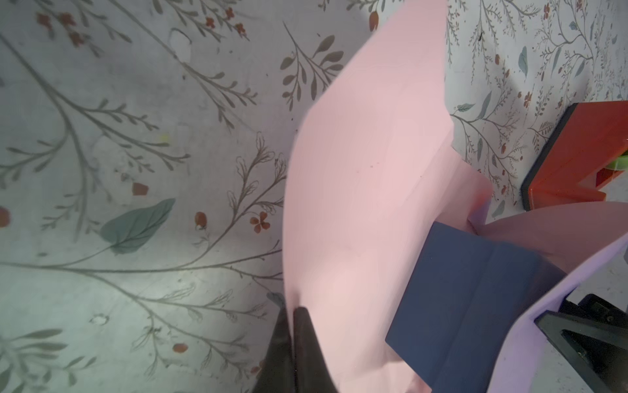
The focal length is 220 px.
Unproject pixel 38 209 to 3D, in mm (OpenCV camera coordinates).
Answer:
(-101, 6, 86)

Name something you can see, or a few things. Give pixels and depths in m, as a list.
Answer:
- box (476, 299): 0.175 m

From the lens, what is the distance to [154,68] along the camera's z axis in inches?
3.67

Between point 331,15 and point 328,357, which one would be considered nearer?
point 331,15

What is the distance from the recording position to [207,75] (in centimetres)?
10.3

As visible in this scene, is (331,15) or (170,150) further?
(331,15)

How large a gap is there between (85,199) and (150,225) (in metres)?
0.03

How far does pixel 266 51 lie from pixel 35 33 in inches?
3.36

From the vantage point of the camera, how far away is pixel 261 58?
4.40 inches

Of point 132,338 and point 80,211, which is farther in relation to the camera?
point 132,338

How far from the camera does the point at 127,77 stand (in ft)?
0.29

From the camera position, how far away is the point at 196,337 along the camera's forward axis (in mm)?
129

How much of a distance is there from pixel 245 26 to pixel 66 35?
0.223ft

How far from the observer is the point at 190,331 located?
4.97 inches

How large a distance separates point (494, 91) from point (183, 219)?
29.8 cm

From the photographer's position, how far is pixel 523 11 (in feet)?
0.69

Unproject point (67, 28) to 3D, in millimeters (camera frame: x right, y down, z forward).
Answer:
(-83, -57, 79)

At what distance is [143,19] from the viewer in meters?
0.09
